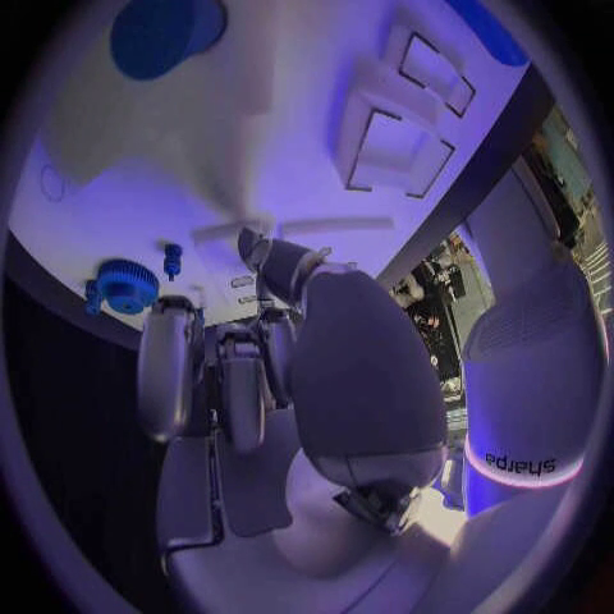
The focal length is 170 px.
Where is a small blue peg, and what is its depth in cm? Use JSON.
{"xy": [173, 256], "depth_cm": 10.5}
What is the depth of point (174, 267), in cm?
10.5
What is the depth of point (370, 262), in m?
0.209
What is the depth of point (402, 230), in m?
0.172
